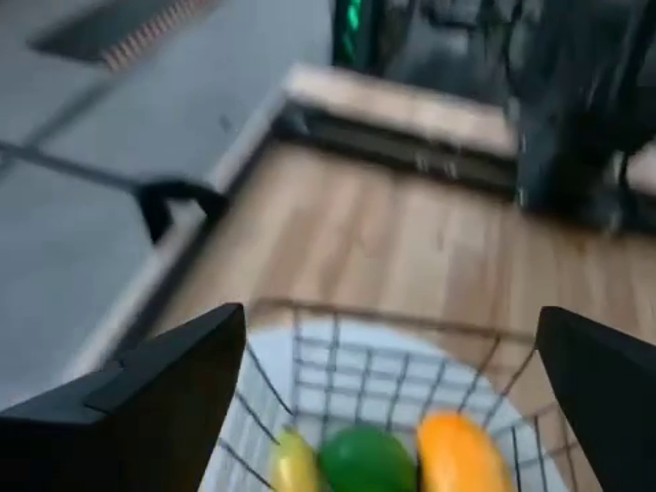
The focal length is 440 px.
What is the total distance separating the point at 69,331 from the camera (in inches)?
51.89

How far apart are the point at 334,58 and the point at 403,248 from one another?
5.503ft

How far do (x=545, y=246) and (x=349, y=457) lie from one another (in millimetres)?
325

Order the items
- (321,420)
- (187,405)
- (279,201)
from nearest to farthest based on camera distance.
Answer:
(187,405)
(321,420)
(279,201)

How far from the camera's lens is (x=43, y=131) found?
6.101ft

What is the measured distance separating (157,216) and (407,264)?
26.4 centimetres

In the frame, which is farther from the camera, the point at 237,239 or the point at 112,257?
the point at 112,257

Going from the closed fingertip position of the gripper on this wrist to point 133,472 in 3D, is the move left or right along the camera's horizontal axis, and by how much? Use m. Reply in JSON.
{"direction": "left", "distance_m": 0.046}

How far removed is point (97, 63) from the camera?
219.0cm

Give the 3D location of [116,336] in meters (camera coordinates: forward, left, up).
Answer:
(0.380, 0.175, -0.076)

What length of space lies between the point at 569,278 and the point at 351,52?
5.337 feet

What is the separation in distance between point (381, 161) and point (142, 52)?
2.166 m

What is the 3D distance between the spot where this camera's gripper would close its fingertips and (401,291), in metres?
0.328

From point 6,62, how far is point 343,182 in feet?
7.742

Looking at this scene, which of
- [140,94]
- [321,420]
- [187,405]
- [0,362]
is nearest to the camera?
[187,405]

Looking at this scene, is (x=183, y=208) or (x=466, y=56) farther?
(x=466, y=56)

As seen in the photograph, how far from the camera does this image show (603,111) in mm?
406

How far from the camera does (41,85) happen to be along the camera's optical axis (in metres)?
2.059

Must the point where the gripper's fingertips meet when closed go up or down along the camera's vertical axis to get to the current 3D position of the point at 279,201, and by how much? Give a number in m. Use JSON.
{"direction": "up", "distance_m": 0.070}

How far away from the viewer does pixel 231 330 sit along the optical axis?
3.82 inches

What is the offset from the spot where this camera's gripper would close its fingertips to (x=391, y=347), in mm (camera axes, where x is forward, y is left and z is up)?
(284, -39, -71)

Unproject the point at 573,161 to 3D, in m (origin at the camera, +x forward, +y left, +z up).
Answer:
(0.466, -0.270, 0.093)

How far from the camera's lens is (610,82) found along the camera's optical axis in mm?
393

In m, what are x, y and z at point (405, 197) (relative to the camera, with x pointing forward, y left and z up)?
(0.513, -0.091, 0.057)

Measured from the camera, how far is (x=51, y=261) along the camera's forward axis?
1469 mm

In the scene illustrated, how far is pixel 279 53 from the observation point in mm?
2311

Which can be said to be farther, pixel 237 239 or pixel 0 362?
pixel 0 362
